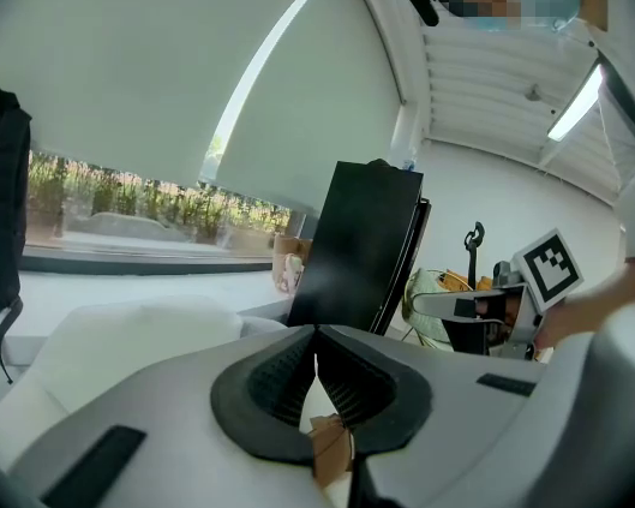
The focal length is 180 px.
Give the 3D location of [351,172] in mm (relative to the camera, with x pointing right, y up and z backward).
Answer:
(135, 322, -666)

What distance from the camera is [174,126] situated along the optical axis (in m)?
0.385

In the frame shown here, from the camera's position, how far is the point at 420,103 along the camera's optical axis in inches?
65.76

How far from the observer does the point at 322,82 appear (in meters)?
0.713

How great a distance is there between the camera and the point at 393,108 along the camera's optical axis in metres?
1.546

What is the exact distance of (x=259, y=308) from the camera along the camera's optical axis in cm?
68.1

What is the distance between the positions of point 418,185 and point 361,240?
11.02 inches

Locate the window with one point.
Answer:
(157, 210)

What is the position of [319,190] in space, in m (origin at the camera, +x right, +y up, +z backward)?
(0.016, 0.390, -1.065)

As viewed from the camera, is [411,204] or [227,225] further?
[227,225]

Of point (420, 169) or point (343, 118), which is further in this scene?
point (420, 169)

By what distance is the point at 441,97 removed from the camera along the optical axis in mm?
1606

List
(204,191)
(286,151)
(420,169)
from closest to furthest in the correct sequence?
1. (204,191)
2. (286,151)
3. (420,169)

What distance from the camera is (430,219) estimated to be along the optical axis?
2.462 meters

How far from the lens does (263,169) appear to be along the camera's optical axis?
2.277 feet

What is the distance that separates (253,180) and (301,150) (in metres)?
0.318

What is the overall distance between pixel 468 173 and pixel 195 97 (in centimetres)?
327.8

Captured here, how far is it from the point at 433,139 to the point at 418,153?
13.94 inches
